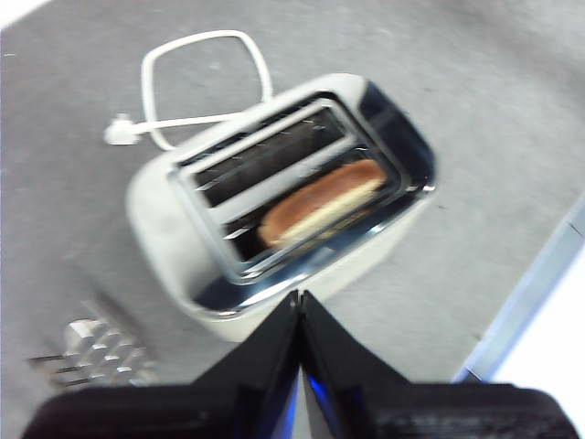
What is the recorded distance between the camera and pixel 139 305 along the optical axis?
1.569ft

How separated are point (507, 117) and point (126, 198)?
533mm

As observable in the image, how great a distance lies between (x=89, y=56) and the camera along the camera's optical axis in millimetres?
614

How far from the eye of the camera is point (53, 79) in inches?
23.47

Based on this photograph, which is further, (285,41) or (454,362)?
(285,41)

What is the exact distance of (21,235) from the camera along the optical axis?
0.506 meters

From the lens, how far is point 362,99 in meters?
0.384

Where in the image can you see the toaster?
[274,201]

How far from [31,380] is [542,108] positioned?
2.414ft

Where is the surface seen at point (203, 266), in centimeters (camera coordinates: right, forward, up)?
(-7.3, 31.4, -3.5)

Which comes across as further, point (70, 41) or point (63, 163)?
point (70, 41)

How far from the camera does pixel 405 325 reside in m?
0.481

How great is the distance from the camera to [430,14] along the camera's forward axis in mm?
667

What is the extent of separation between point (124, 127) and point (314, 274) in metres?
0.368

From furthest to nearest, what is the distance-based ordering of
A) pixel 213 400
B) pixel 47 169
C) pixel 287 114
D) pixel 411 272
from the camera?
pixel 47 169
pixel 411 272
pixel 287 114
pixel 213 400

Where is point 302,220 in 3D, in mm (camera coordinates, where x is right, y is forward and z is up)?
(2, 297, -1)

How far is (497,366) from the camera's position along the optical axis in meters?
0.473

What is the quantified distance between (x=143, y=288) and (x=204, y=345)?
9.9 centimetres
